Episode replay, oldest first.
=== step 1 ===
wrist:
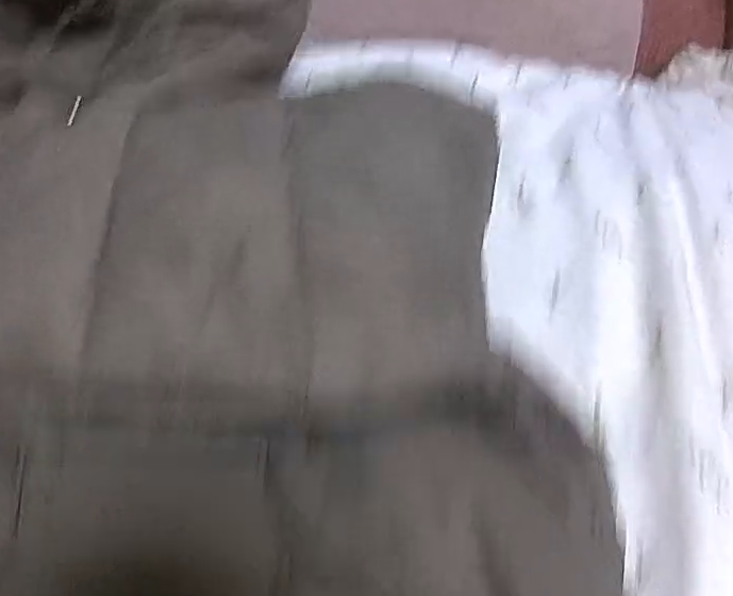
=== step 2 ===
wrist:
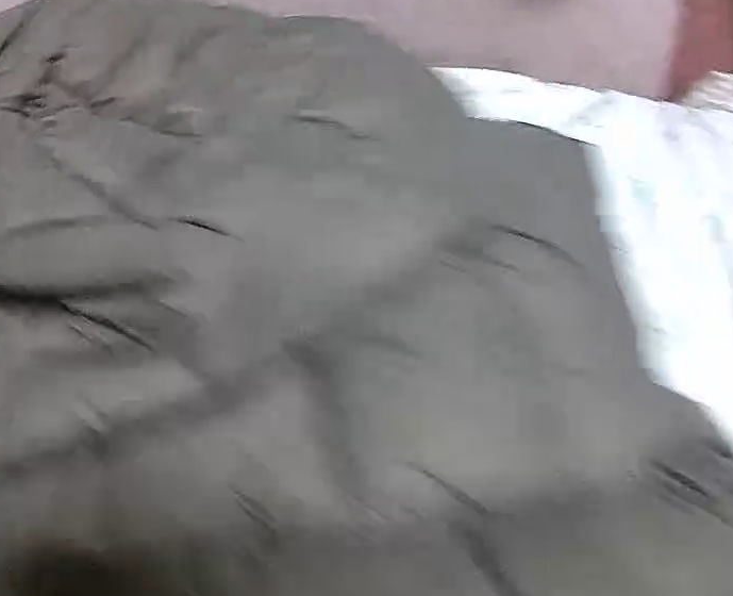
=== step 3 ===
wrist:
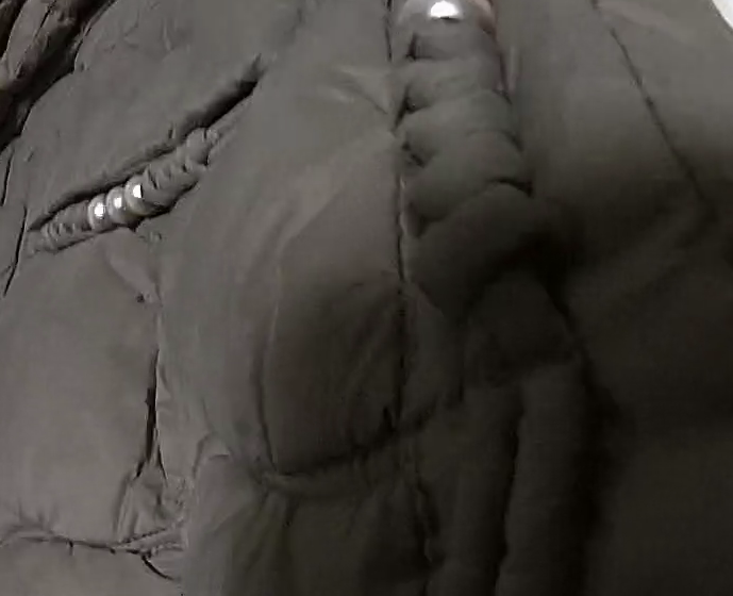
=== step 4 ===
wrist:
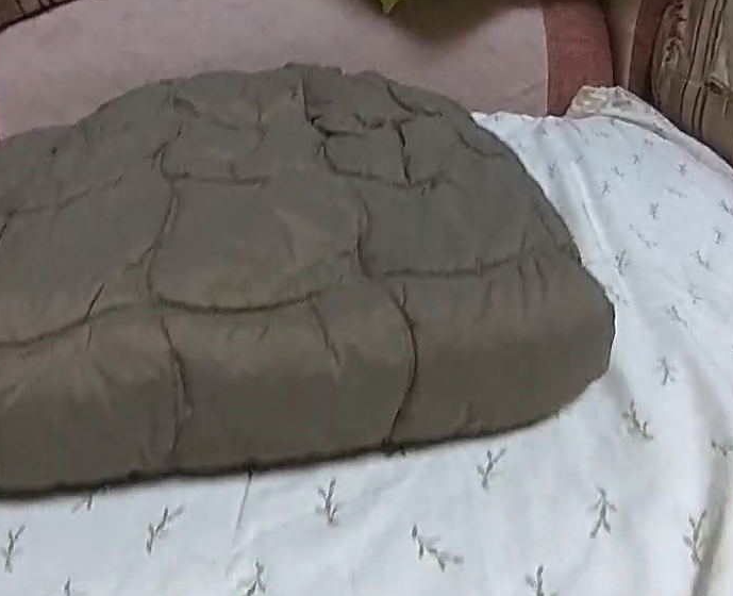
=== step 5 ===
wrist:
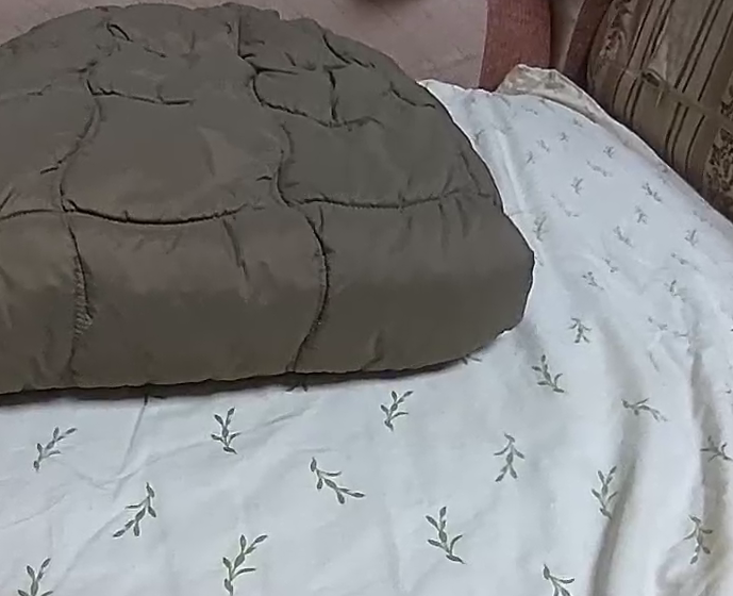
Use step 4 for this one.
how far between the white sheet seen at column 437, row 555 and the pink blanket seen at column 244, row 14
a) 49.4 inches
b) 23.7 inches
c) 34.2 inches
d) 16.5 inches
b
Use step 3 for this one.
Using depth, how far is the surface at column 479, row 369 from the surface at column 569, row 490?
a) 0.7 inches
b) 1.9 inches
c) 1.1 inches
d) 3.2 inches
a
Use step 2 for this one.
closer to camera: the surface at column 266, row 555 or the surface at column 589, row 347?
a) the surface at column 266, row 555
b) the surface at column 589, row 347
a
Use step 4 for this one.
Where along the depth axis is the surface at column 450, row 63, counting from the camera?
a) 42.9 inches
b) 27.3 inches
b
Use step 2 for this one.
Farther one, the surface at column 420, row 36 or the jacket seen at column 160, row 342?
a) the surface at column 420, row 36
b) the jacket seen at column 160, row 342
a
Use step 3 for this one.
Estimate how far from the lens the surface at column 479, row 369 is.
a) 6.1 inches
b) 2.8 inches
b
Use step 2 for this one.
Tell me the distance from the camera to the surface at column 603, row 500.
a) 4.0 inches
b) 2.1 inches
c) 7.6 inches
c
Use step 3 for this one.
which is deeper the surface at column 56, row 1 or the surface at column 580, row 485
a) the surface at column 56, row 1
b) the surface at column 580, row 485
a
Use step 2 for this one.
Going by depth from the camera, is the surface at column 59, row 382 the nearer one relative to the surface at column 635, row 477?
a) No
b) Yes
a
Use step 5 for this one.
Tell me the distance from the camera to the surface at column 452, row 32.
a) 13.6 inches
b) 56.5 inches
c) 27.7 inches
c
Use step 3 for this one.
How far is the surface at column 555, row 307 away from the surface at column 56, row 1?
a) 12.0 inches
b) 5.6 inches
a
